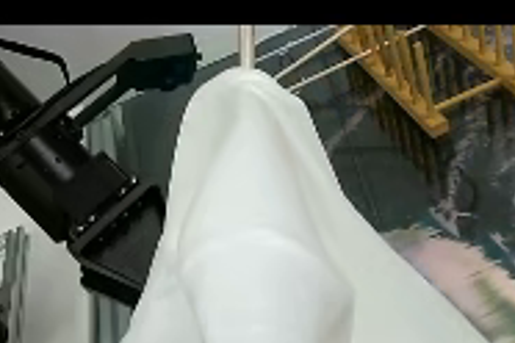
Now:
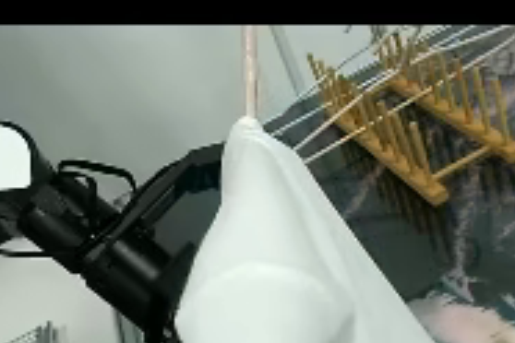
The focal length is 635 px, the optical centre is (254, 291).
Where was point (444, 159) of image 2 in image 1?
[451, 89]
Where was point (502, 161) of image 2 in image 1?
[511, 95]
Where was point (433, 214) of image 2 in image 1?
[430, 145]
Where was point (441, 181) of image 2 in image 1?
[443, 112]
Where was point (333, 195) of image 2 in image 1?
[329, 118]
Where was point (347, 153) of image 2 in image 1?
[350, 76]
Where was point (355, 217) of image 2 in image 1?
[349, 143]
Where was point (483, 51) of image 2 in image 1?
out of view
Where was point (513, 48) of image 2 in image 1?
out of view
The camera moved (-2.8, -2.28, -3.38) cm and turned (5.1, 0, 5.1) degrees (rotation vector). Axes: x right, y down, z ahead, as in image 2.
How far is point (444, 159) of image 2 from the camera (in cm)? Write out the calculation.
Match in image 1: (451, 89)
Lens distortion: small
Corrected for the turn = (451, 89) rotated by (-5.1, 0, -5.1) degrees = (430, 134)
Shift in y = 134 - 159 = -25 px
Pixels from centre = 134 - 291 = -157 px
Depth = (focal length × move down - pixels from centre × move ahead) / shift = (635 × (-2.28) - (-157) × (-3.38)) / (-25) = (-1447.8 - 530.66) / (-25) = -1978.46 / (-25) = 79.1 cm
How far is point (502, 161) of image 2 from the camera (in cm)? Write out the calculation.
Match in image 1: (511, 95)
Lens distortion: small
Corrected for the turn = (511, 95) rotated by (-5.1, 0, -5.1) degrees = (489, 134)
Shift in y = 134 - 161 = -27 px
Pixels from centre = 134 - 291 = -157 px
Depth = (focal length × move down - pixels from centre × move ahead) / shift = (635 × (-2.28) - (-157) × (-3.38)) / (-27) = (-1447.8 - 530.66) / (-27) = -1978.46 / (-27) = 73.3 cm
